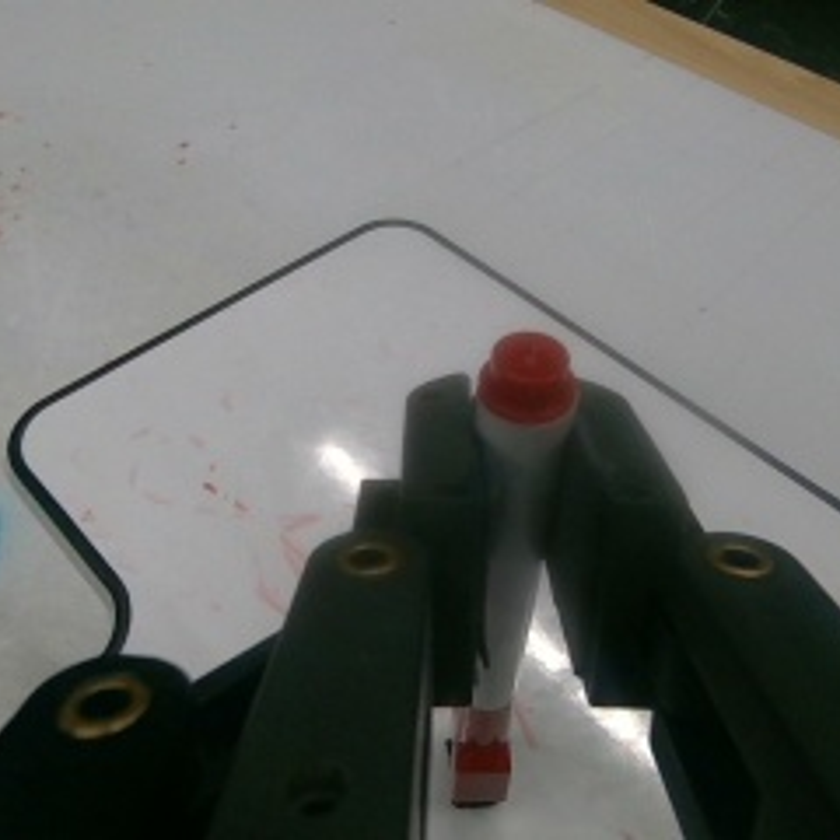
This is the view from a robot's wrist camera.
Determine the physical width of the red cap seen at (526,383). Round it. 1 cm
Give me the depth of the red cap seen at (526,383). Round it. 9 cm
